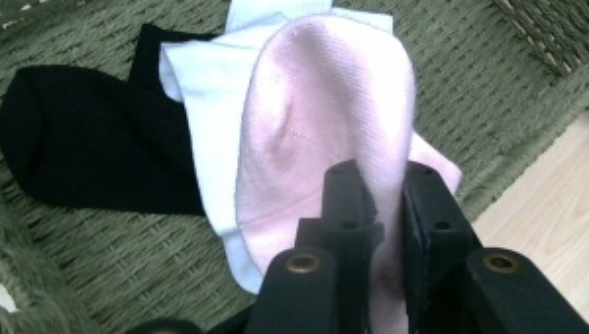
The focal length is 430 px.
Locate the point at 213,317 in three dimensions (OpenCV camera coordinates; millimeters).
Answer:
(-47, 88, 254)

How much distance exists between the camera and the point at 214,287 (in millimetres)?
258

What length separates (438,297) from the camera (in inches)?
3.09

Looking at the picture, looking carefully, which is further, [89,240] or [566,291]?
[566,291]

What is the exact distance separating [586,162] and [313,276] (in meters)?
0.348

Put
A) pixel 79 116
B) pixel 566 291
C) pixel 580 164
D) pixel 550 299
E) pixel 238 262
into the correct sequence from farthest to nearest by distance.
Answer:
pixel 580 164, pixel 566 291, pixel 79 116, pixel 238 262, pixel 550 299

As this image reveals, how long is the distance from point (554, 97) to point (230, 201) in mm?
217

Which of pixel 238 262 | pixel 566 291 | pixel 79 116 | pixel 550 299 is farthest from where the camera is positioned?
pixel 566 291

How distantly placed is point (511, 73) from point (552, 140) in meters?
0.166

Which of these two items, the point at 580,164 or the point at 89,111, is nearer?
the point at 89,111

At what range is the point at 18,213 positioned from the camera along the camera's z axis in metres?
0.252

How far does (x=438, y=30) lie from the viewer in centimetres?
32.9

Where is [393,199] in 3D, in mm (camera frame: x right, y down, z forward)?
(24, 8, 99)

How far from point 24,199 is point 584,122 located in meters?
0.406

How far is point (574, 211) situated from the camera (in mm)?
312

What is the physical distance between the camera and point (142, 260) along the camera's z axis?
25.7cm

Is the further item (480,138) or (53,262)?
(480,138)

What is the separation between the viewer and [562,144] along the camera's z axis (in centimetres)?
32.5

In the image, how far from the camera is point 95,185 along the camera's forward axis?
25.6cm

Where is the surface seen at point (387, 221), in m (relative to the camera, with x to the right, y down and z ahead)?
(0.022, 0.013, 0.098)

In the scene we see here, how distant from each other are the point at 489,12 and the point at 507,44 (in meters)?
0.031

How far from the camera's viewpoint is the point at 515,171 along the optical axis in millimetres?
177

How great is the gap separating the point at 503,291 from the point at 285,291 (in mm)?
33
